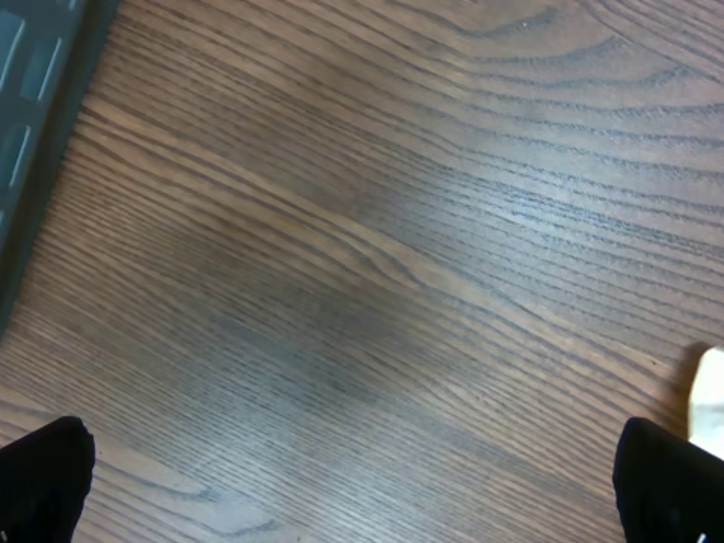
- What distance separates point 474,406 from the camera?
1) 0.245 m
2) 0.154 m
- 1
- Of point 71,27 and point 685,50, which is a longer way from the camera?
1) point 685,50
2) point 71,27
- 1
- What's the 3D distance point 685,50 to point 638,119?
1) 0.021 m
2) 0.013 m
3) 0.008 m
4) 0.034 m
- 4
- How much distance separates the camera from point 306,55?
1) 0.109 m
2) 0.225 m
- 2
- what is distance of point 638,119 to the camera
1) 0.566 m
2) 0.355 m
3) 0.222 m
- 3
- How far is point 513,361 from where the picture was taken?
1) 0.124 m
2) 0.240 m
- 2
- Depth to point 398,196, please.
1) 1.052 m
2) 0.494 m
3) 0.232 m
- 3
